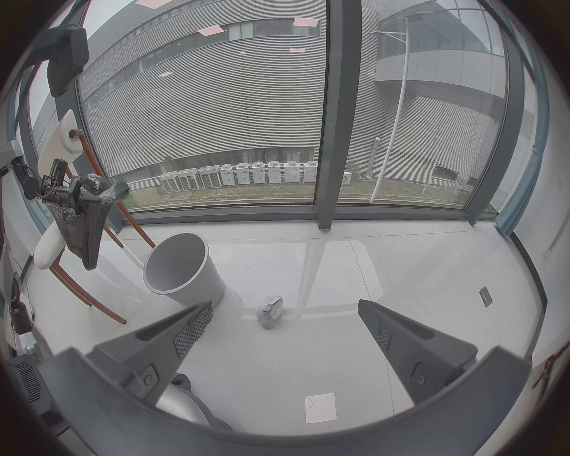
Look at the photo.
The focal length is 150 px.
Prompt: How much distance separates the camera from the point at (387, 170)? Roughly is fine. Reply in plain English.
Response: The depth of the point at (387, 170) is 76 centimetres.

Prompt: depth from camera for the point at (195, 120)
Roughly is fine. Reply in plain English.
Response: Relative to the camera, the point at (195, 120) sits at a depth of 56 centimetres.

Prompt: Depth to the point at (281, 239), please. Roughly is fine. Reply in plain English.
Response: From the viewpoint of this photo, the point at (281, 239) is 78 centimetres away.

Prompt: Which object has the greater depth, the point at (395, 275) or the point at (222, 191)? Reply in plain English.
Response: Of the point at (395, 275) and the point at (222, 191), the one with the larger depth is the point at (222, 191).

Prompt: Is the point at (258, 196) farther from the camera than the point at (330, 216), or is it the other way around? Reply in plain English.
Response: Between the point at (258, 196) and the point at (330, 216), the greater distance from the camera belongs to the point at (258, 196).

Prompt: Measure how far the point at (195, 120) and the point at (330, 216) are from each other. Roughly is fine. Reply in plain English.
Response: Taking depth into account, the point at (195, 120) and the point at (330, 216) are 80 centimetres apart.

